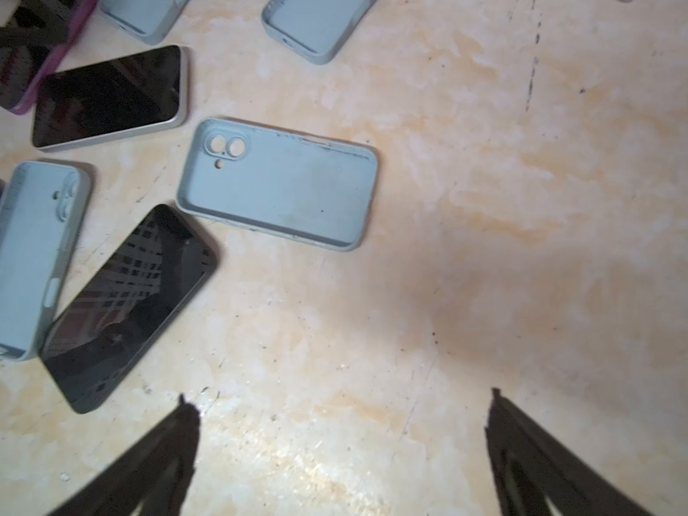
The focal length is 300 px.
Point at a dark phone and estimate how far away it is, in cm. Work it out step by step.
Position in the image: (163, 262)
Opposite edges: (58, 386), (190, 229)
Size in the image = √((190 − 58)² + (386 − 229)²) = 205 px
Actual size ≈ 14.6 cm
Depth = focal length × actual size / size in the image = 300 × 14.6 / 205 = 21.4 cm
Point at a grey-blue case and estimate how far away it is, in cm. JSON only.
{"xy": [8, 314], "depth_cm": 23.9}
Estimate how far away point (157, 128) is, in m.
0.249
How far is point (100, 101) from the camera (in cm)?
25.6
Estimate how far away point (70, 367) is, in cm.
21.9
